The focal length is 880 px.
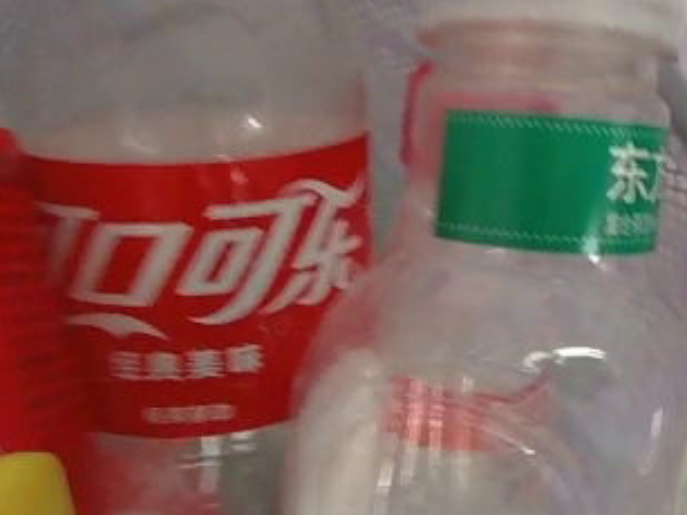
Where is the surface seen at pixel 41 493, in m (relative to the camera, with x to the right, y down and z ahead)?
(-0.029, 0.022, 0.091)

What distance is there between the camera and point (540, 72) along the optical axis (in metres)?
0.12

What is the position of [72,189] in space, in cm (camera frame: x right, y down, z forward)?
(-4.3, -1.1, 14.8)

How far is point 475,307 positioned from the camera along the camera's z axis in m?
0.13

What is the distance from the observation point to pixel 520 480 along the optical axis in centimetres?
12.6

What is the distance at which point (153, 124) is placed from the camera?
146mm

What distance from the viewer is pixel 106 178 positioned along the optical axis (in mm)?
145

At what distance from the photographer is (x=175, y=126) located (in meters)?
0.14

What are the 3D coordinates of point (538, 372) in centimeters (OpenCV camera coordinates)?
(2.8, 1.7, 12.7)

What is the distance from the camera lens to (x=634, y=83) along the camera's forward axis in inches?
4.96

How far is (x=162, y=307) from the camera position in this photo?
0.15 m

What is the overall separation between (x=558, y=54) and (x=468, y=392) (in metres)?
0.05

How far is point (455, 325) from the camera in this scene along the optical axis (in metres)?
0.13
